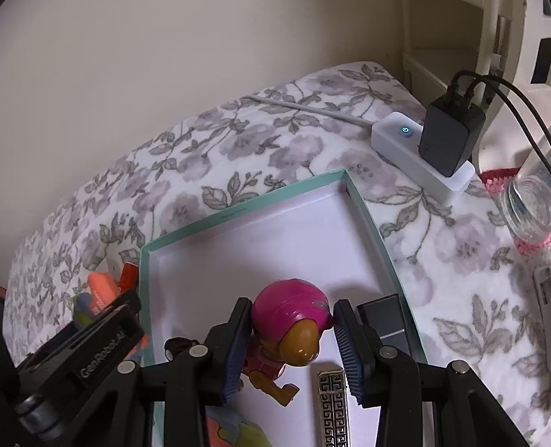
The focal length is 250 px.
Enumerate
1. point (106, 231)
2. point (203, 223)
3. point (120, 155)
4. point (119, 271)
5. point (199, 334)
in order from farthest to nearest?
point (120, 155), point (106, 231), point (119, 271), point (203, 223), point (199, 334)

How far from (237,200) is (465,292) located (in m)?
0.249

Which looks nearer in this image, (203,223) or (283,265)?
(283,265)

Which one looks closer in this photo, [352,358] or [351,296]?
[352,358]

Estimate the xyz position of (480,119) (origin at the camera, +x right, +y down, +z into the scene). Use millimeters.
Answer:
(157, -86, 133)

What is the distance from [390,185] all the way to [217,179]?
0.203 meters

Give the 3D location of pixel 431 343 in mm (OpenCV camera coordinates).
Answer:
(123, 95, 152)

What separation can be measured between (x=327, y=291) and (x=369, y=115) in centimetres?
23.3

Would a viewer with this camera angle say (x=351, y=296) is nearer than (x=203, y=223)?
Yes

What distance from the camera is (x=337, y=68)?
36.0cm

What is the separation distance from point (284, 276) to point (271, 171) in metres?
0.126

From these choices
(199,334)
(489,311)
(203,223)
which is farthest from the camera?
(203,223)

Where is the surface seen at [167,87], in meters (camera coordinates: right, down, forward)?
(-0.192, -0.242, 0.362)

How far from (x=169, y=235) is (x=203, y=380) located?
0.673 ft

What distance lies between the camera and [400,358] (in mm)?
66

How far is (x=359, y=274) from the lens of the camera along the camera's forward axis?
0.197m

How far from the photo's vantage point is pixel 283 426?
0.498 feet

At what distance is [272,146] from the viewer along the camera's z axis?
302 millimetres

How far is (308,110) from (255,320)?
0.295m

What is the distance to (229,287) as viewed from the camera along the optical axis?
0.743 ft

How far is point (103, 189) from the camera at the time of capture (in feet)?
1.326

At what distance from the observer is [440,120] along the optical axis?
0.494 feet

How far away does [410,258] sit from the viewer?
0.628 feet
